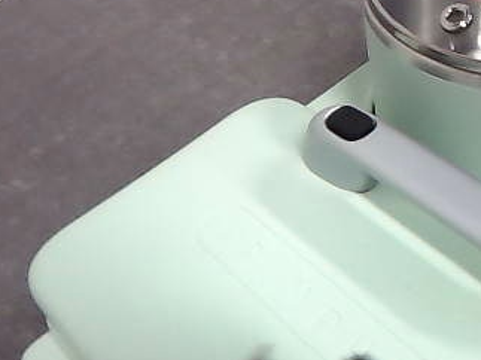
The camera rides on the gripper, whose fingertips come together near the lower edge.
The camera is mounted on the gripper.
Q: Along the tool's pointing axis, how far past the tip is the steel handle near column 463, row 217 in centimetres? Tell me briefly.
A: 12.0 centimeters forward.
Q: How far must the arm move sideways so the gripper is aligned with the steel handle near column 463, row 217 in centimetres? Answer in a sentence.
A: I'd say 5.7 centimeters to the right.
